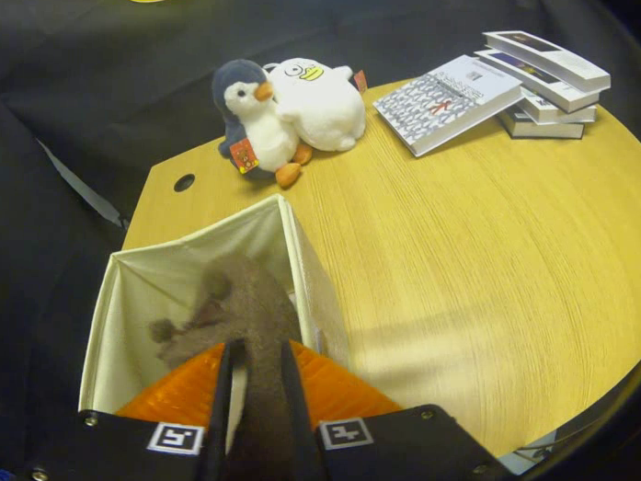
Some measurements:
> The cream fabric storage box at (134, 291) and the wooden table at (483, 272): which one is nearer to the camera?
cream fabric storage box
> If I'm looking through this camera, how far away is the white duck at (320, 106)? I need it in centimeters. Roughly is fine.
43
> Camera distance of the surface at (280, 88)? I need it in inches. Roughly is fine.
17
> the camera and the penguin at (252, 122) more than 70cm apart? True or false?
false
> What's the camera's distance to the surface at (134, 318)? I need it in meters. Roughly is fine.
0.25
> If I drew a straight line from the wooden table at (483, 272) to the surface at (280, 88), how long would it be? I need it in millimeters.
421
